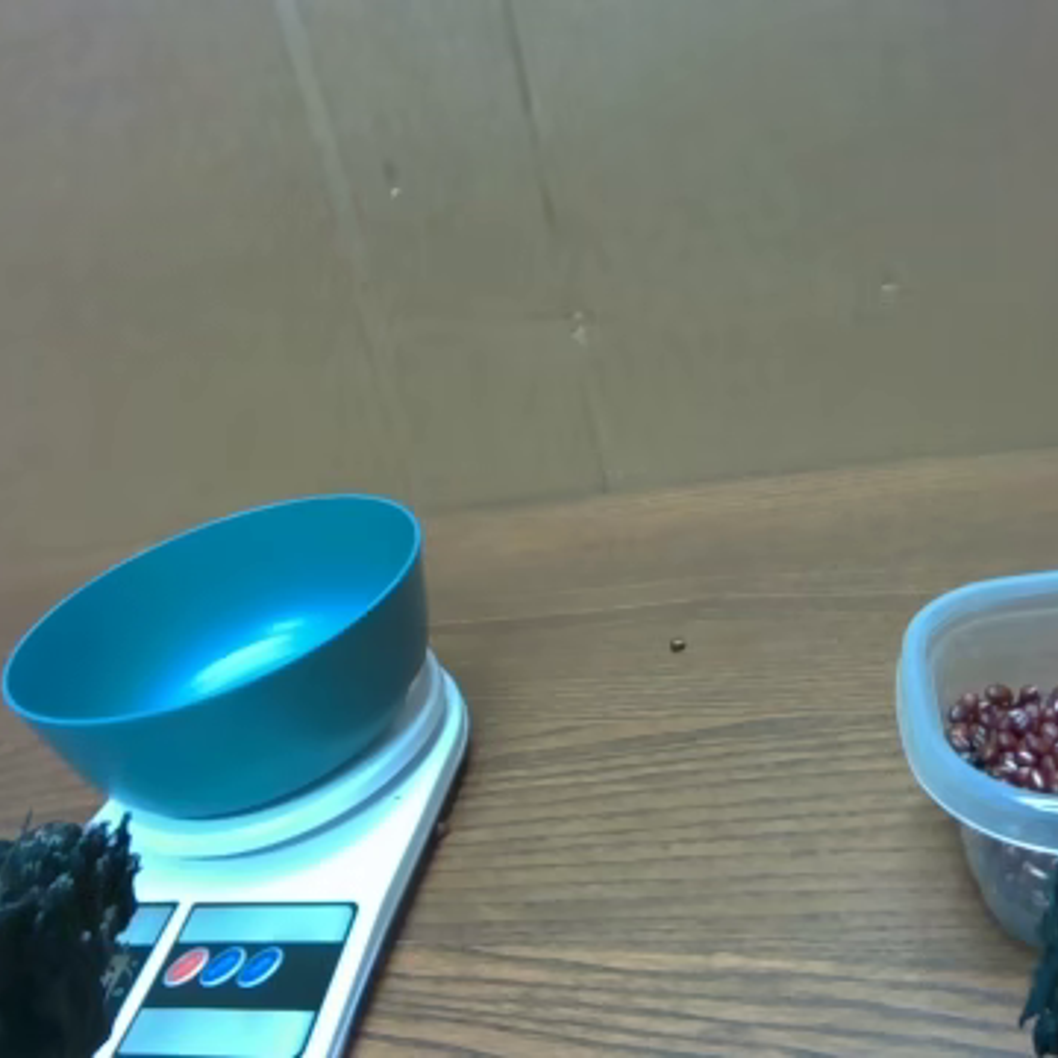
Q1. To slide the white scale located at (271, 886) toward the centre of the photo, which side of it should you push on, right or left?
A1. Left.

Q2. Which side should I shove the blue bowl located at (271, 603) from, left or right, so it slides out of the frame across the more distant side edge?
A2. Left.

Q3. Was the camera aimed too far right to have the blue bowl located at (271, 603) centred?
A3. Yes.

